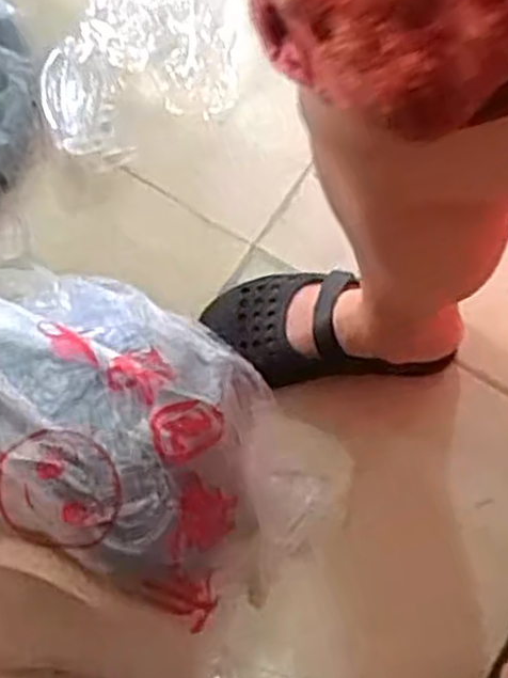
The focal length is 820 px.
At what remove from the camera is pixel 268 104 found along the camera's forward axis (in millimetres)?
874

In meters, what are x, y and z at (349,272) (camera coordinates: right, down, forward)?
(0.090, -0.064, 0.782)

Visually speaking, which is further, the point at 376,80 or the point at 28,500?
the point at 28,500

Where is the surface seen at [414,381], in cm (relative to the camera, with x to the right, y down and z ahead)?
(15.1, 3.8, 79.3)

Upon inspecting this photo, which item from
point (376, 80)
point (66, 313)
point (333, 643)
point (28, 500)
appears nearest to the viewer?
point (376, 80)

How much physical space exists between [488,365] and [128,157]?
1.371ft

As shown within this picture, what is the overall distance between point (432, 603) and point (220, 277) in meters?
0.345

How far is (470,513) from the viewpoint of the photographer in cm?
75.9

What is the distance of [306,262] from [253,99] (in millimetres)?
206

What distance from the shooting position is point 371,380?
788 mm

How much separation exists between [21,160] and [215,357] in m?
0.340

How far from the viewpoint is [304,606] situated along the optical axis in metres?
0.726

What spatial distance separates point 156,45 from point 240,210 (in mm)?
221

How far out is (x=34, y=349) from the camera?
0.603 meters

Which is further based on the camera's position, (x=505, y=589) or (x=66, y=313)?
(x=505, y=589)

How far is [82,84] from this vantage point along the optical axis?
0.804 meters

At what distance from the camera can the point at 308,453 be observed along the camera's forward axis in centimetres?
74.9

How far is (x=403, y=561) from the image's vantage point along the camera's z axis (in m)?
0.746

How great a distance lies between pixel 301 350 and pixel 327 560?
7.01 inches

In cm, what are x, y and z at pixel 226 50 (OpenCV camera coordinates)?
(-3.0, -32.4, 89.3)

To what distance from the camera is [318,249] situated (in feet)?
2.651

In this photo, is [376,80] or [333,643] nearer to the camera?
[376,80]

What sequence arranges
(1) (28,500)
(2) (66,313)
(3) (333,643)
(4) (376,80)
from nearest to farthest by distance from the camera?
(4) (376,80) < (1) (28,500) < (2) (66,313) < (3) (333,643)
